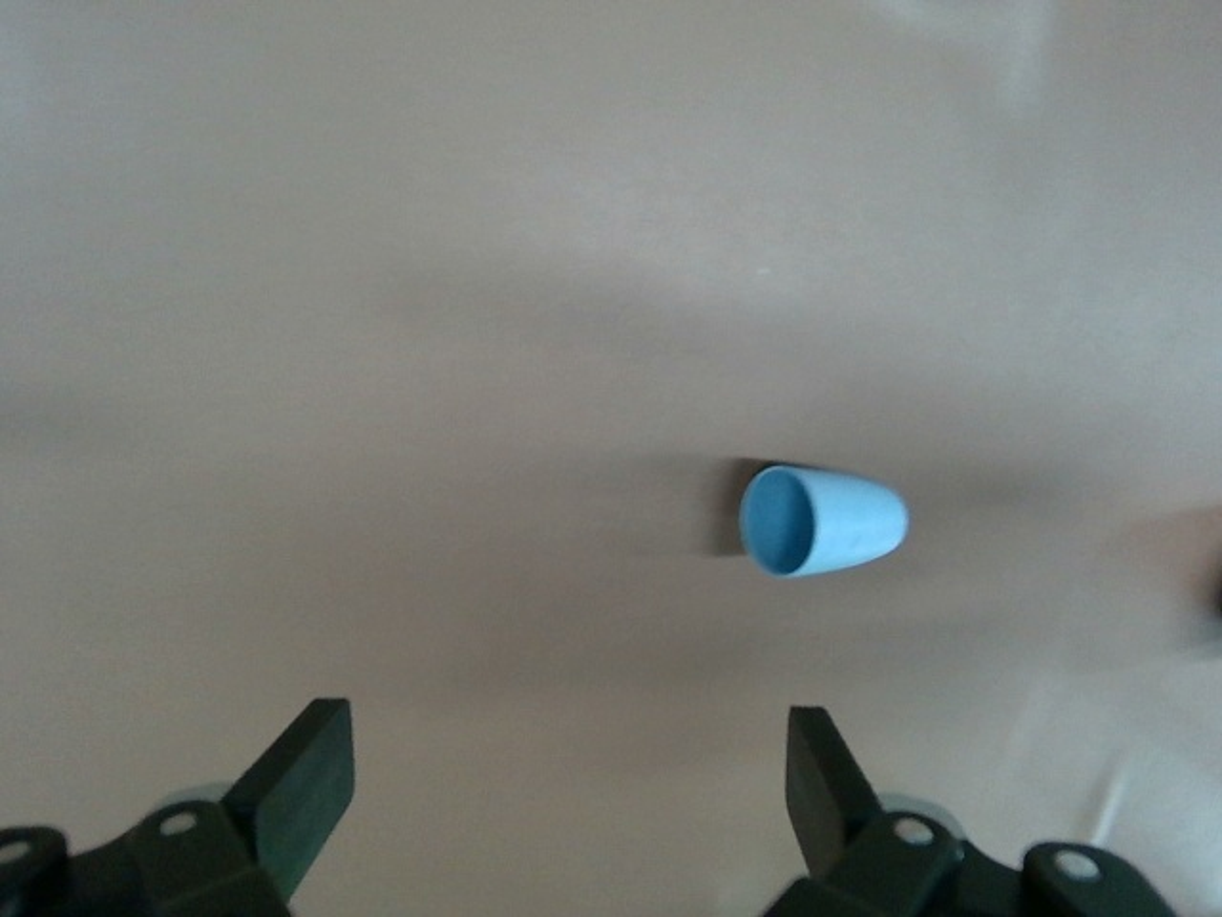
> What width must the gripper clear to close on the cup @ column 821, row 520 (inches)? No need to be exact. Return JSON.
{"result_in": 3}
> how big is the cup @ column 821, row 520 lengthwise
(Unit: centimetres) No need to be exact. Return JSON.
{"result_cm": 12}
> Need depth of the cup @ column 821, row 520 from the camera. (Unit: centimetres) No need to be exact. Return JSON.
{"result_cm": 48}
